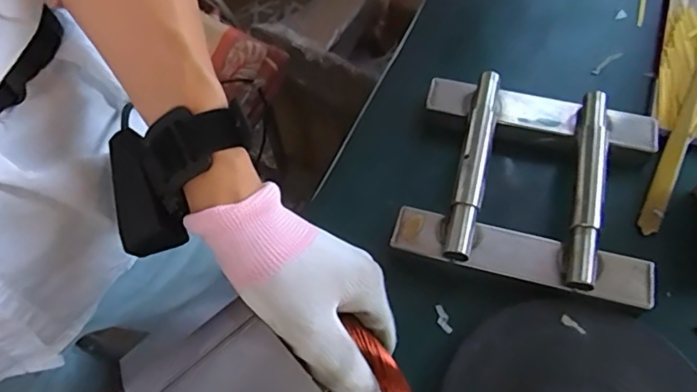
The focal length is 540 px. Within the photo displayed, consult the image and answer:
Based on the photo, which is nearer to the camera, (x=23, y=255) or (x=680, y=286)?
(x=23, y=255)

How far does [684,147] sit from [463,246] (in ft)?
0.781

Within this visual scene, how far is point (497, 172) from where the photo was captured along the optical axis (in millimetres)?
496

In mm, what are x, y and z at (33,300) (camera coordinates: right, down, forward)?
(-182, 60, 315)

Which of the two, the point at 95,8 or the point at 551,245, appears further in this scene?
the point at 551,245

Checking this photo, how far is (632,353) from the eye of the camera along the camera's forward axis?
0.394 m

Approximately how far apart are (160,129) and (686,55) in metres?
0.500

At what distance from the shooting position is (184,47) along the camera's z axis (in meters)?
0.270

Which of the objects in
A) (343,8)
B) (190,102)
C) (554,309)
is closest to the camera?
(190,102)

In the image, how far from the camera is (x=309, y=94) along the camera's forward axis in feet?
3.307

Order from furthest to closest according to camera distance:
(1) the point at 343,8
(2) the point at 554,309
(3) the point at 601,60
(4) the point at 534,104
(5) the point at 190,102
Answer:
(1) the point at 343,8 > (3) the point at 601,60 > (4) the point at 534,104 > (2) the point at 554,309 > (5) the point at 190,102

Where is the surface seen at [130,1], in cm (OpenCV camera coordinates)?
(-10.8, -9.6, 26.9)

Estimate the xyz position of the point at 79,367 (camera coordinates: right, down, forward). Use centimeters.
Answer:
(-23.9, 15.2, 48.3)

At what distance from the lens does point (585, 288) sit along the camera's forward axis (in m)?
0.395

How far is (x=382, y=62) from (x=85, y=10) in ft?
3.466

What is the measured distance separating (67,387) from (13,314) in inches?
7.85

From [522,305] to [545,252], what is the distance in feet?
0.145

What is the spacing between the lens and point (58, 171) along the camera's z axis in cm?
29.8

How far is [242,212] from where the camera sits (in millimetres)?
270

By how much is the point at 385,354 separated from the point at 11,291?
207mm

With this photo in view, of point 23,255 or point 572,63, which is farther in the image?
point 572,63

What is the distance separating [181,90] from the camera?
272mm

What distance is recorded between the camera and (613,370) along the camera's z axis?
1.280 feet
